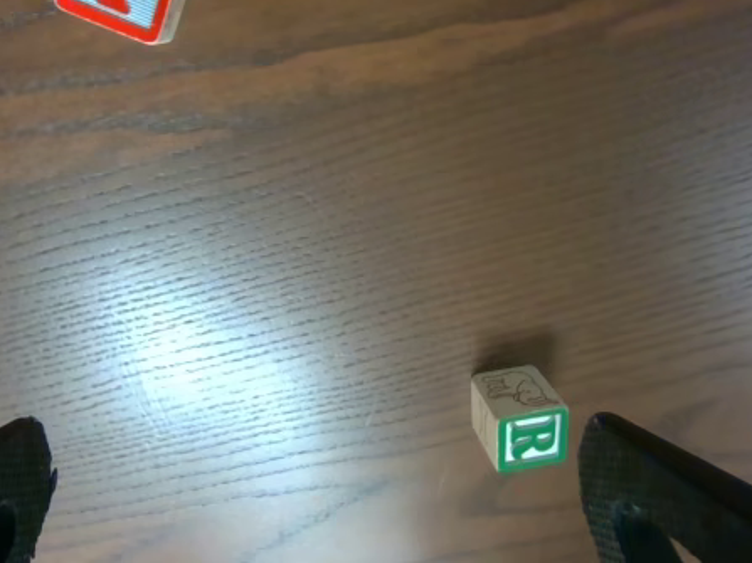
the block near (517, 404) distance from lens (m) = 0.226
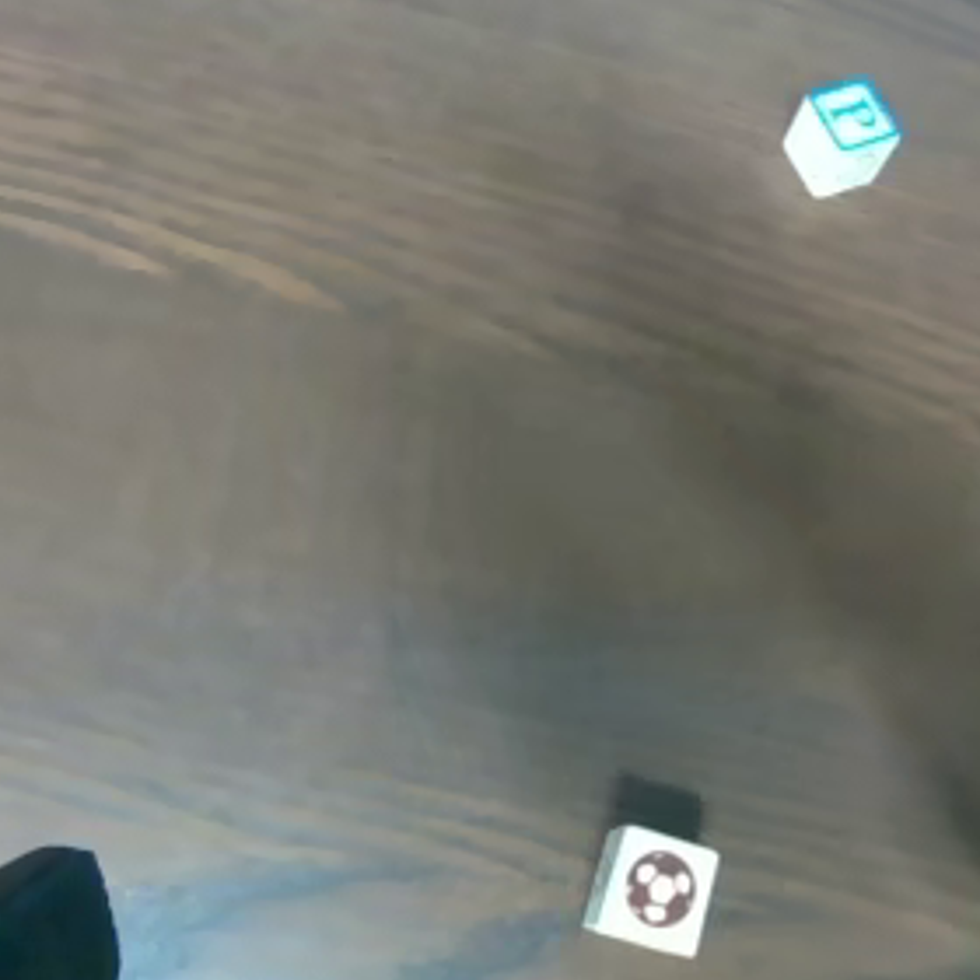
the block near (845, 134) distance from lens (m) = 0.436
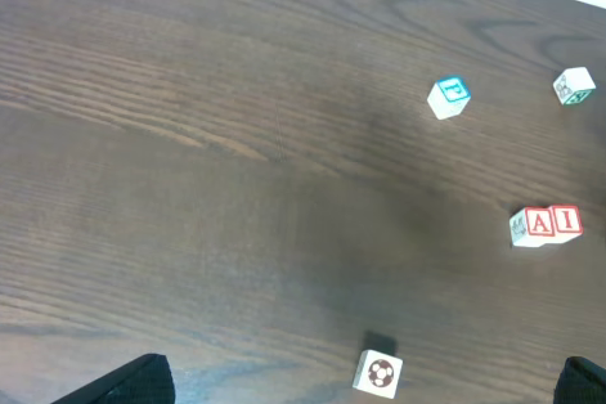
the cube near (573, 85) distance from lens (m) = 0.478
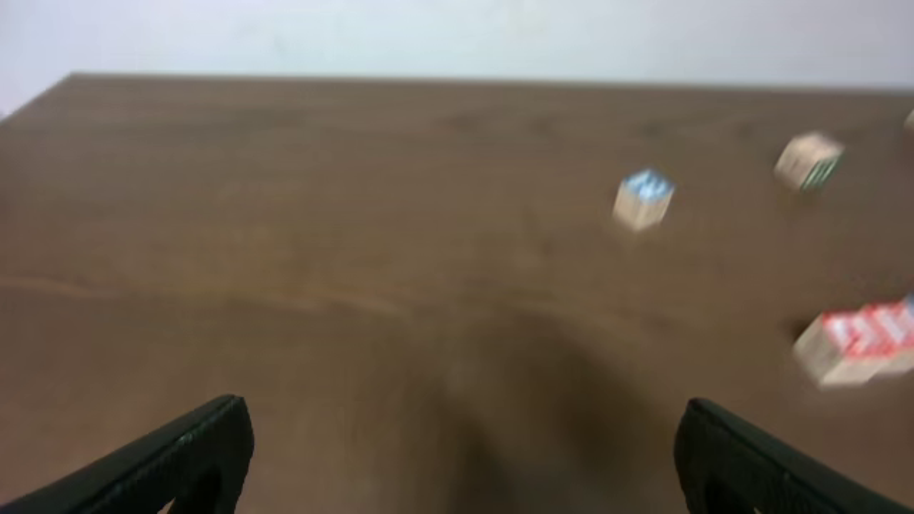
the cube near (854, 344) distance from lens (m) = 0.262
